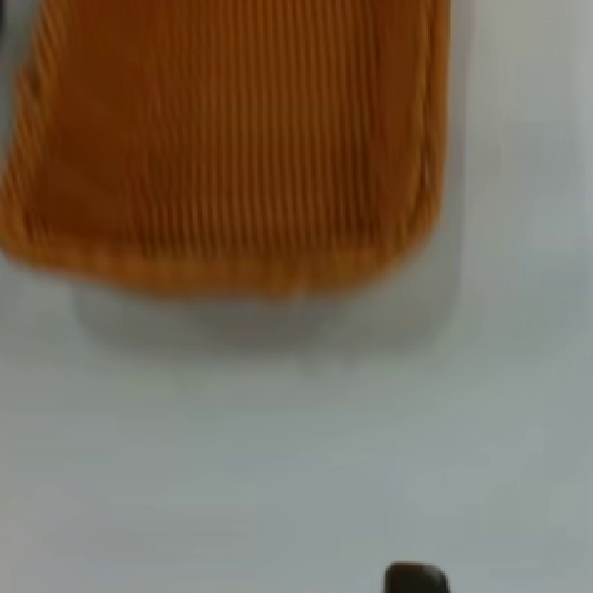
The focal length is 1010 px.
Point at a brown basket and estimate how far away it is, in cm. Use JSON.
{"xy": [230, 115], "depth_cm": 53.3}
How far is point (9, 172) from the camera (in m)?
0.44
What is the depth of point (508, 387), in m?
0.47
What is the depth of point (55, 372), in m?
0.50
